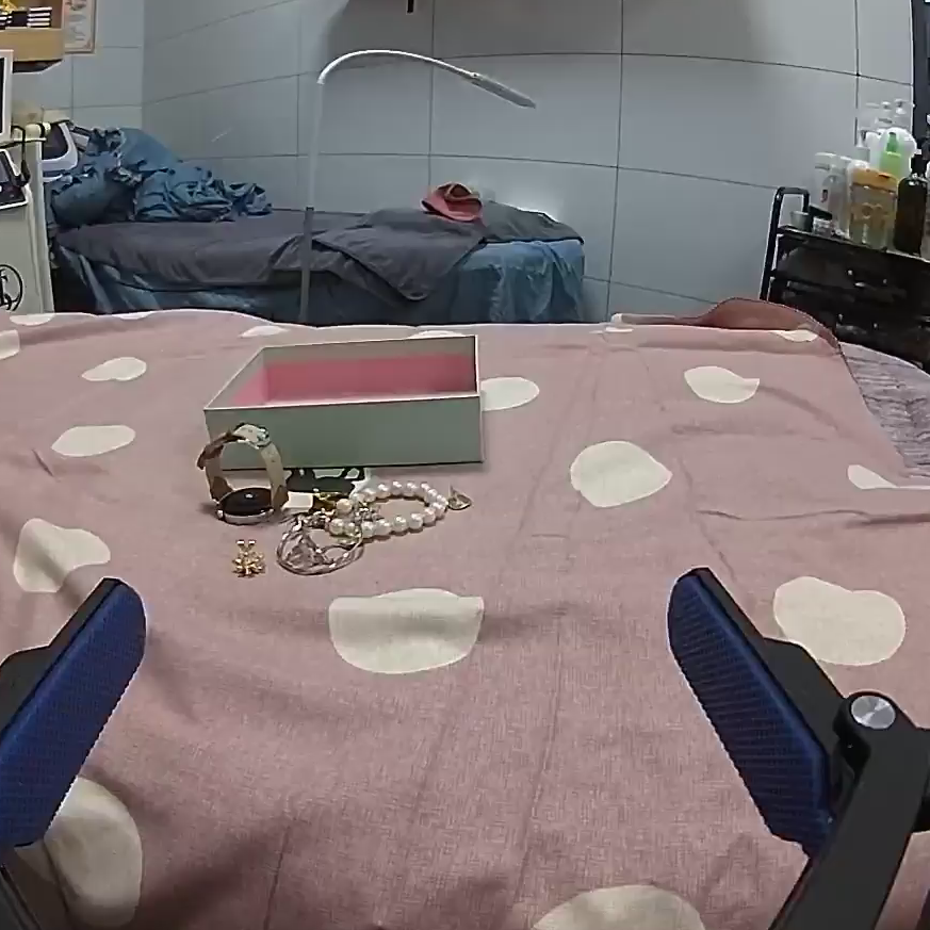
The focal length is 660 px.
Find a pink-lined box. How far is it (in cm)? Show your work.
Location: (389, 402)
Edges: (204, 413), (480, 398)
Apparent size = √((480 − 204)² + (413 − 398)²) = 276 px
Actual size ≈ 19.4 cm
Depth = focal length × actual size ÷ apparent size = 660 × 19.4 ÷ 276 = 46.4 cm
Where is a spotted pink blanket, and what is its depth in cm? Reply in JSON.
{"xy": [419, 801], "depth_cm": 18.9}
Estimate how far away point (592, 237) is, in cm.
160.2
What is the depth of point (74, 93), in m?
2.491
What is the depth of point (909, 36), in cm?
94.5
